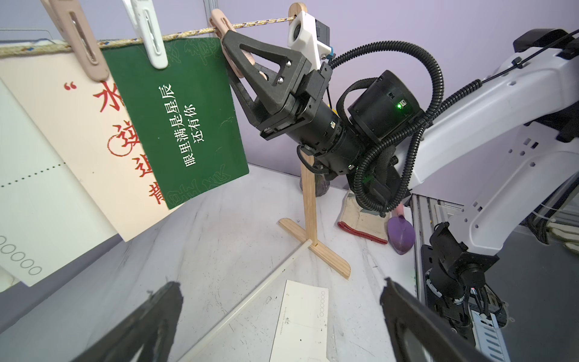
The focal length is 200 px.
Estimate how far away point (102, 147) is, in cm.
16.6
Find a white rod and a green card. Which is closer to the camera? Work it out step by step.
White rod: pixel (236, 309), depth ≈ 39.9 cm
Green card: pixel (178, 101), depth ≈ 20.0 cm
Comparison: 20.0 < 39.9
Answer: green card
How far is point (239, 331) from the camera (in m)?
0.377
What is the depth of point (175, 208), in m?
0.226
